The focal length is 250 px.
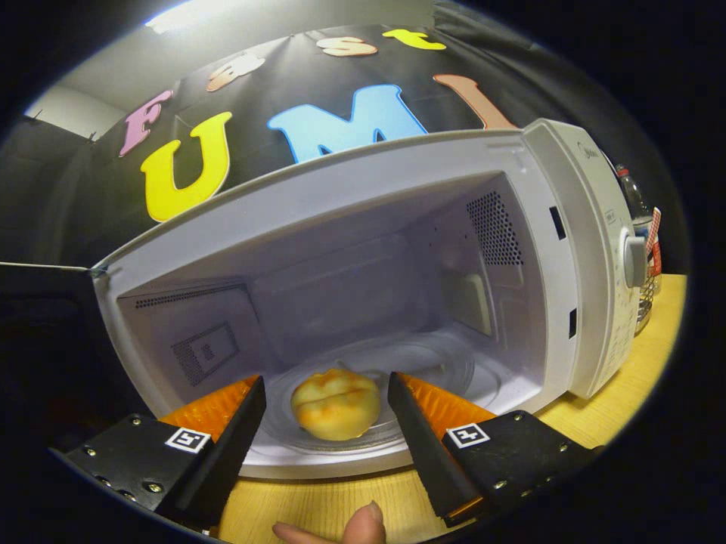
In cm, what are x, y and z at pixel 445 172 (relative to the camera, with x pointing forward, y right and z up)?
(11.2, 4.4, 5.7)

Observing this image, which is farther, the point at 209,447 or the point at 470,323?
the point at 470,323

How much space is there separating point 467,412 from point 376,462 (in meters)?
0.09

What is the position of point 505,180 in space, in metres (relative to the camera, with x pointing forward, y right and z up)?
(0.118, 0.085, 0.061)

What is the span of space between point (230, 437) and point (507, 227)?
7.66 inches

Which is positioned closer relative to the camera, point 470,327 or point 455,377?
point 455,377

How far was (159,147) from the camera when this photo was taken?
0.44 m

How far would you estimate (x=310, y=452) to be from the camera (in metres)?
0.13

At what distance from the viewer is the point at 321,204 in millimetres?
107

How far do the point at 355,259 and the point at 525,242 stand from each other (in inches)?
10.21

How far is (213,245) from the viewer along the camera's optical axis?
0.338 ft

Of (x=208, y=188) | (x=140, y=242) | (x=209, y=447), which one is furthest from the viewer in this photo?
(x=208, y=188)

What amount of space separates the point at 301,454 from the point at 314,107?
676 millimetres

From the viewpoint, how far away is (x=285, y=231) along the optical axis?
113 millimetres

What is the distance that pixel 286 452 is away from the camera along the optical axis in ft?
0.43

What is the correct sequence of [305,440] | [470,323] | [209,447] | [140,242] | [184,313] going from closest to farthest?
[209,447]
[140,242]
[305,440]
[184,313]
[470,323]

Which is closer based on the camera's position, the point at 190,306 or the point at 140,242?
the point at 140,242

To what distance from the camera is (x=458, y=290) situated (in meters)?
0.24

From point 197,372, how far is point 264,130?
56.2 cm

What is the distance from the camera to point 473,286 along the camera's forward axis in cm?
21.0

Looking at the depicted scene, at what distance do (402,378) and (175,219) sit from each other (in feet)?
0.55

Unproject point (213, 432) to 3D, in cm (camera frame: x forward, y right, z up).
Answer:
(6.7, -5.9, -7.7)

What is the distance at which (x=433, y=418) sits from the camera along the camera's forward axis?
0.09m
